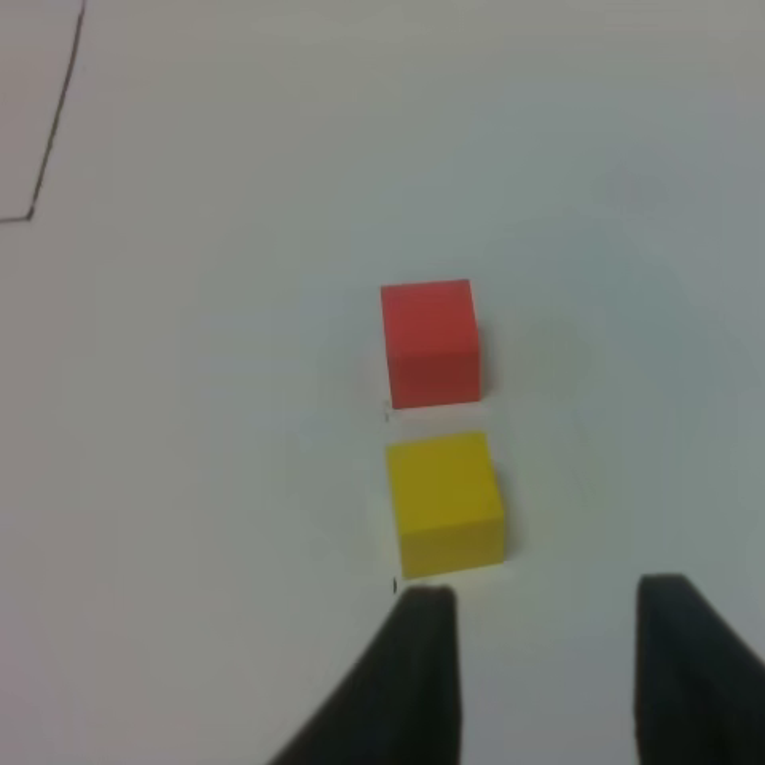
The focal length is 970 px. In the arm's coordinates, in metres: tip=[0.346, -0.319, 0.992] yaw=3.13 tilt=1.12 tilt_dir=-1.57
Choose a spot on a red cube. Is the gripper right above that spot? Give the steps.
Red cube: at (429, 341)
Going straight down, the gripper lands: below the image
Error right in the image ≈ -0.030 m
Error up in the image ≈ 0.232 m
Image right, in the arm's axes = (cos(yaw), sin(yaw)) = (cos(3.13), sin(3.13)) = (-1.000, 0.012)
Image up, in the arm's axes = (-sin(yaw), cos(yaw)) = (-0.012, -1.000)
Move = error right × image right + error up × image up = -0.030 × (-1.000, 0.012) + 0.232 × (-0.012, -1.000) = (0.027, -0.232) m
New position = tip + move = (0.346, -0.319) + (0.027, -0.232) = (0.373, -0.551) m
Distance to move = √(0.027² + (-0.232)²) = 0.234 m
Lined up (within 0.02 m)? 0.234 ≥ 0.02, so no
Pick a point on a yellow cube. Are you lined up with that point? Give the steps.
Yellow cube: at (445, 502)
Going straight down, the gripper lands: below the image
Error right in the image ≈ -0.021 m
Error up in the image ≈ 0.153 m
Image right, in the arm's axes = (cos(yaw), sin(yaw)) = (cos(3.13), sin(3.13)) = (-1.000, 0.012)
Image up, in the arm's axes = (-sin(yaw), cos(yaw)) = (-0.012, -1.000)
Move = error right × image right + error up × image up = -0.021 × (-1.000, 0.012) + 0.153 × (-0.012, -1.000) = (0.019, -0.153) m
New position = tip + move = (0.346, -0.319) + (0.019, -0.153) = (0.365, -0.472) m
Distance to move = √(0.019² + (-0.153)²) = 0.154 m
Lined up (within 0.02 m)? 0.154 ≥ 0.02, so no
